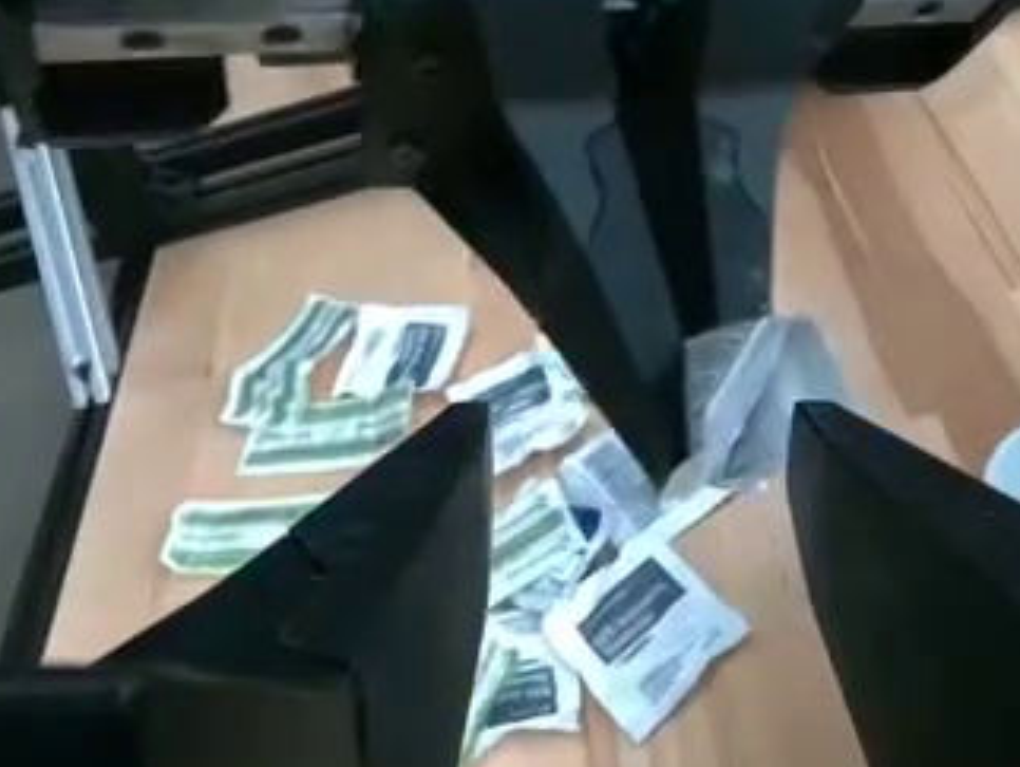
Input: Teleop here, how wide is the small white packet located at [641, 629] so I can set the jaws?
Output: about 50 millimetres
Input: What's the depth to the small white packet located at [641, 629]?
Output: about 343 millimetres
